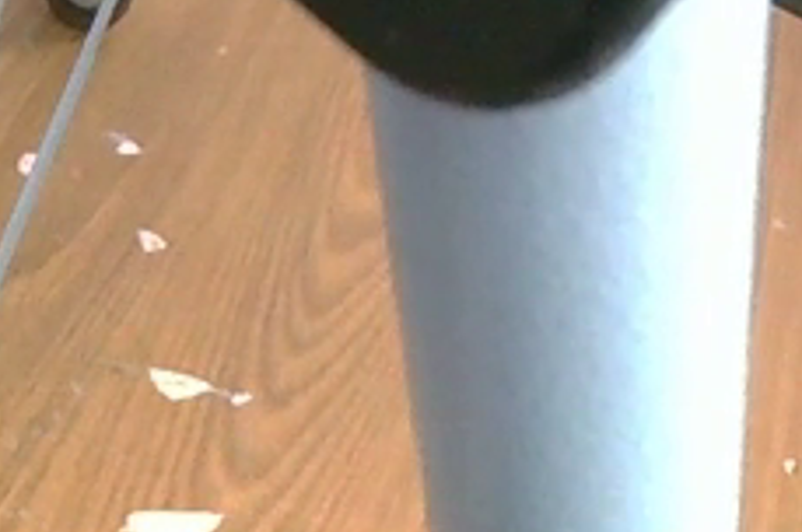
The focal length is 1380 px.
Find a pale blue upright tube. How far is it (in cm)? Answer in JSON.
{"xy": [562, 397], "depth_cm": 5.2}
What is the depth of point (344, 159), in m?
0.359
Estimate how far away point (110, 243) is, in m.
0.311
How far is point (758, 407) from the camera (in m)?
0.386
